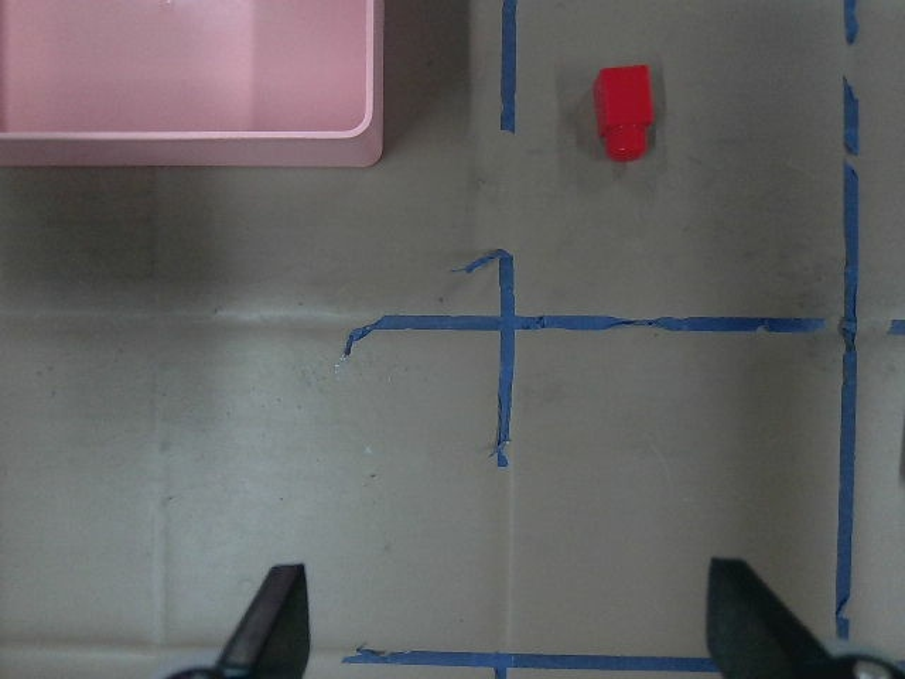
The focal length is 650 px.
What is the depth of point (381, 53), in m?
0.427
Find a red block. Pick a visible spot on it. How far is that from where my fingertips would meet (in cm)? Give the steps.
Where the fingertips would meet: pixel (505, 581), depth ≈ 16.0 cm
Red block: pixel (624, 112), depth ≈ 42.9 cm
Ahead = object depth - fingertip depth = 42.9 - 16.0 = 26.9 cm
Right of the fingertips ≈ 9.6 cm
Down from the fingertips ≈ -20.6 cm
Distance = √(ahead² + right² + down²) = √(26.9² + 9.6² + (-20.6)²) = 35.2 cm
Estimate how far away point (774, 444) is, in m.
0.459
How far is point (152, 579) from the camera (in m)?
0.472
